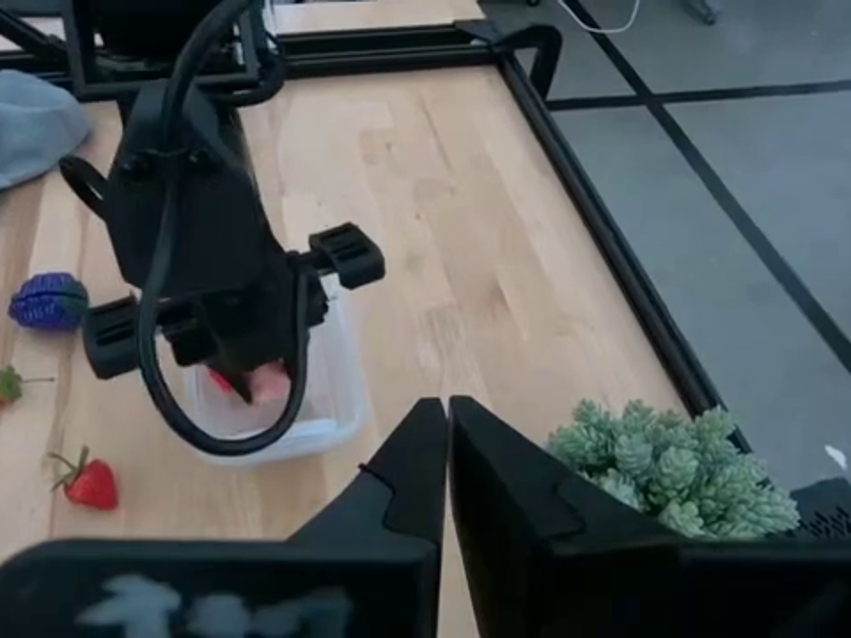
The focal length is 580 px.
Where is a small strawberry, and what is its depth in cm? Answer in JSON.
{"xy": [87, 484], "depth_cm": 38.3}
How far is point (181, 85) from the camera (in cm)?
20.0
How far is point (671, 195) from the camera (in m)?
1.903
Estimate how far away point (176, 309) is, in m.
0.331
